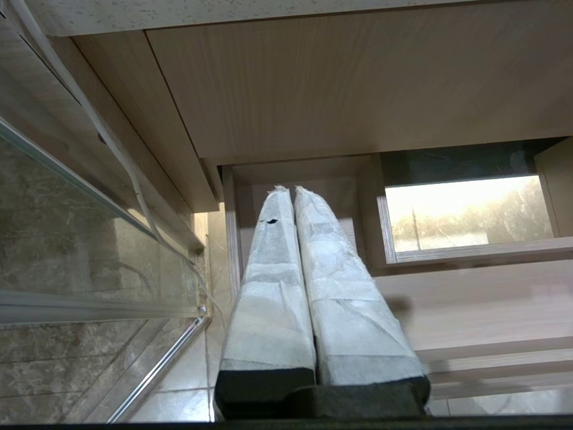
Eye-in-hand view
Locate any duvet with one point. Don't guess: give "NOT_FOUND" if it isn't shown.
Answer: NOT_FOUND
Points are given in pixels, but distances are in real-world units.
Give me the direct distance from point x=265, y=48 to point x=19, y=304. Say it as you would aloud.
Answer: two hundred seventy-seven millimetres
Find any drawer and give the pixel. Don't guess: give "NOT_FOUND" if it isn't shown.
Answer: x=503, y=298
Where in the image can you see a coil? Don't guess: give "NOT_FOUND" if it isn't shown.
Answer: NOT_FOUND
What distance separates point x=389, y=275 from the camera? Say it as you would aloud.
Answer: seven hundred seventy-five millimetres
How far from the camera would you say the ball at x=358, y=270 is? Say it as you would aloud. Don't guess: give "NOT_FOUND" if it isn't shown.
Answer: NOT_FOUND
